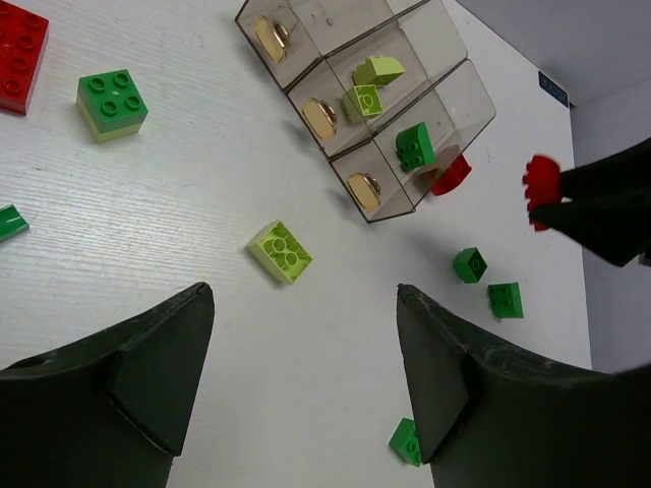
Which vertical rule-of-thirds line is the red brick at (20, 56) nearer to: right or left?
left

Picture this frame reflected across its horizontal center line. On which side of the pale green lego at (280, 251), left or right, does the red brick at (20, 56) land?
left

